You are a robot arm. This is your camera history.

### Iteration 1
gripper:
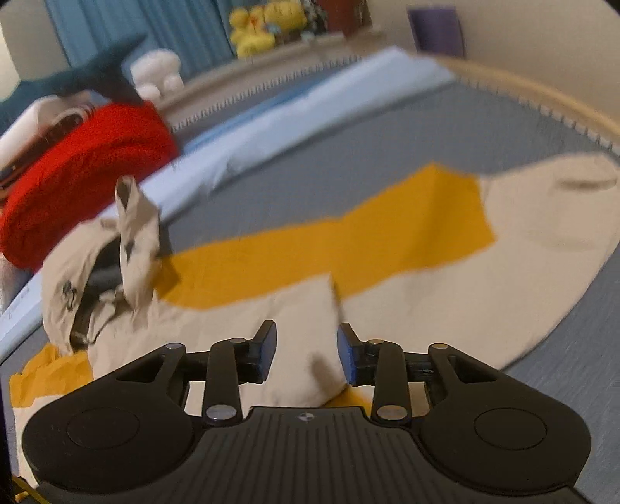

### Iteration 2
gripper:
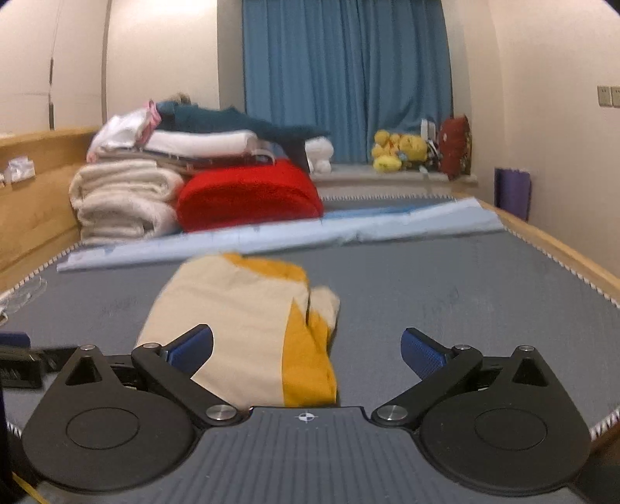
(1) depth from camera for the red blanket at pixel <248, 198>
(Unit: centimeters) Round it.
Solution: 102 cm.
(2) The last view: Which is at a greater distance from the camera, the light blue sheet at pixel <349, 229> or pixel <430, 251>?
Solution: The light blue sheet at pixel <349, 229>.
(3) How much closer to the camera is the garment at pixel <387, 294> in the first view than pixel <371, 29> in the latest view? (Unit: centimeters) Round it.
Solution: 143 cm.
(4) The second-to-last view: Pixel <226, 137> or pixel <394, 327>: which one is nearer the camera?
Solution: Pixel <394, 327>.
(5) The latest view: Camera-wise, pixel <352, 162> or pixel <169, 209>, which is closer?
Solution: Pixel <169, 209>.
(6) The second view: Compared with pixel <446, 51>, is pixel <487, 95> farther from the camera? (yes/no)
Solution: No.
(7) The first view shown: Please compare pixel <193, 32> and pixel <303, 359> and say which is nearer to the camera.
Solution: Pixel <303, 359>.
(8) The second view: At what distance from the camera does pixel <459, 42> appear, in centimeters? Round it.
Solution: 122 cm.
